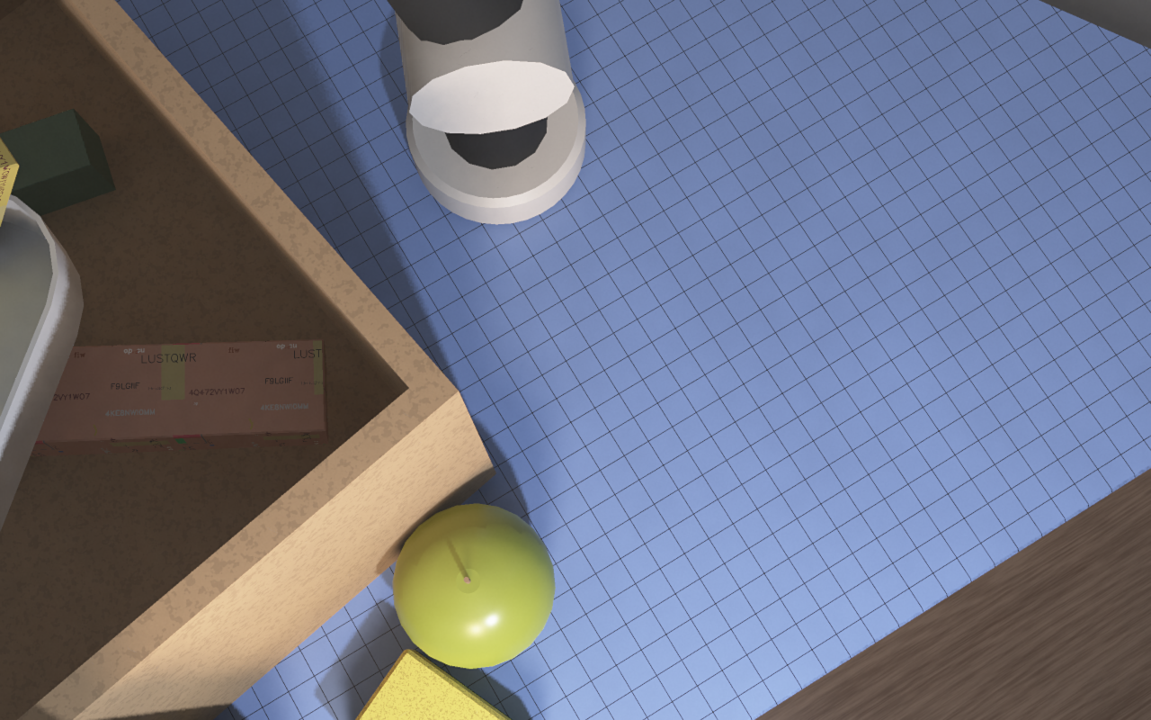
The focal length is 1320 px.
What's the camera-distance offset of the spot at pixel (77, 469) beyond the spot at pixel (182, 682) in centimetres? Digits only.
15.4
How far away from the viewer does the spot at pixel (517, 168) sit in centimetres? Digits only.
70.2
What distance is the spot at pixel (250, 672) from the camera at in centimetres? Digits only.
64.3
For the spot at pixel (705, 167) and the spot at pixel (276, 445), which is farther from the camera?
spot at pixel (705, 167)
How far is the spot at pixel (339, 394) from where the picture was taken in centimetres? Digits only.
70.8
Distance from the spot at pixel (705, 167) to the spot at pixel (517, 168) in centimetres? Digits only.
11.0
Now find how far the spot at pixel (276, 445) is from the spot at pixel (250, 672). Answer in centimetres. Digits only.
11.2
